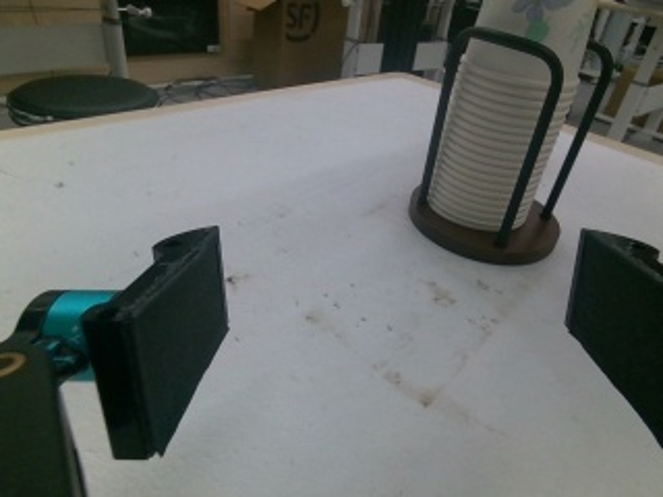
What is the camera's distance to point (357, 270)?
0.265m

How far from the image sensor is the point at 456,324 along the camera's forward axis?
0.769 feet

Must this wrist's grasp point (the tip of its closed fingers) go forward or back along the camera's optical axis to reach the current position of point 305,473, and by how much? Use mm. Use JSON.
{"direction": "forward", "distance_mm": 48}

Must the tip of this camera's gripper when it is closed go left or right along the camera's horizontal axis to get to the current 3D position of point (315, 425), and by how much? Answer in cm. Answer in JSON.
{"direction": "left", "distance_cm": 2.2}

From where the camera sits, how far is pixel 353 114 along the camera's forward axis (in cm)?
50.4

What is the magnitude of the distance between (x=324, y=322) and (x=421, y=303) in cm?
5.7

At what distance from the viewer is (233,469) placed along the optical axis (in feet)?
0.526

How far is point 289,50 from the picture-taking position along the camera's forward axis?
257.0 centimetres

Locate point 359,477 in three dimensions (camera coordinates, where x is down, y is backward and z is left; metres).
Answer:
(0.083, -0.162, -0.010)

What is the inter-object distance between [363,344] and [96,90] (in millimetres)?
1147

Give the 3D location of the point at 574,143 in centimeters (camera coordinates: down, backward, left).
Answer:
(-7.0, -29.0, -16.2)

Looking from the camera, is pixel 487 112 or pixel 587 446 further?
pixel 487 112

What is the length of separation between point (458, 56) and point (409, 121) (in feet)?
0.833

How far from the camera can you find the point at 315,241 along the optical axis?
0.937 ft

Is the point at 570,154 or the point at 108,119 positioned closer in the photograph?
the point at 570,154

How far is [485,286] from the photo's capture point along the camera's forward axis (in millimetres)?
263

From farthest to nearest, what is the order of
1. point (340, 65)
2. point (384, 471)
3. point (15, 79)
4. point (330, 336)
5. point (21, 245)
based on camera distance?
point (340, 65)
point (15, 79)
point (21, 245)
point (330, 336)
point (384, 471)

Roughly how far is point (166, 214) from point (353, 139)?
214mm

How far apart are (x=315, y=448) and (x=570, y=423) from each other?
111mm

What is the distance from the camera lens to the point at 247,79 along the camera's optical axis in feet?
9.505

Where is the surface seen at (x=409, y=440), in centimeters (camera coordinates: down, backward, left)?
(7.6, -17.6, -3.1)

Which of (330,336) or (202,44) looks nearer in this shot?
(330,336)

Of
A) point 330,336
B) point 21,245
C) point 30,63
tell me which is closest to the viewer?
point 330,336

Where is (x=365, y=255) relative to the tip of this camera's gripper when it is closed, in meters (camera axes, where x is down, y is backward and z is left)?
(-0.003, -0.165, -0.005)

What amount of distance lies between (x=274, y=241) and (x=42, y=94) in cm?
104.5

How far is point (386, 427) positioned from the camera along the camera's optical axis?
17.9cm

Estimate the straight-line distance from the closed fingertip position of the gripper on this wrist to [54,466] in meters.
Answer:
0.081
